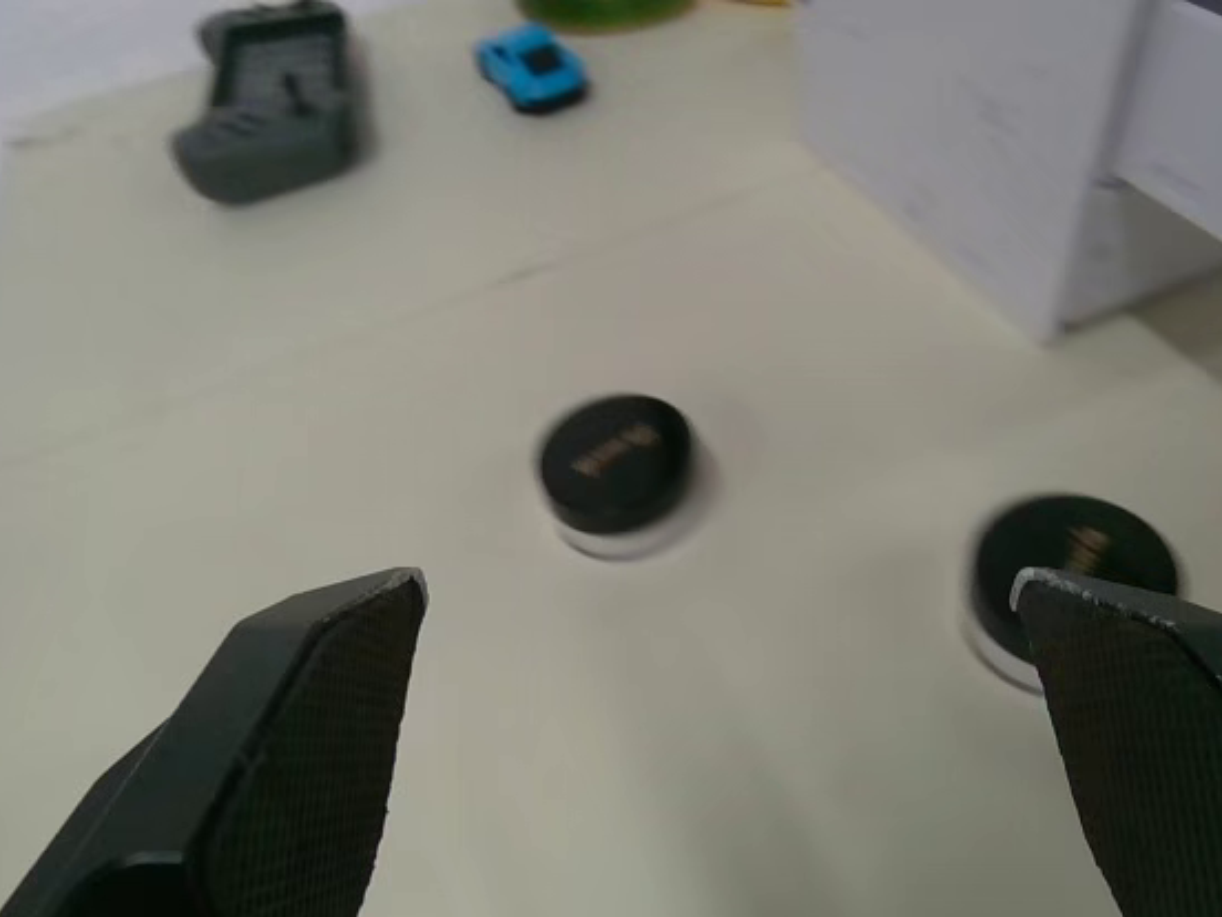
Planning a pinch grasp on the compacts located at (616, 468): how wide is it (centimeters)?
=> Approximately 5.1 cm.
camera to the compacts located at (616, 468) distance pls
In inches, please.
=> 11.1 in, roughly.
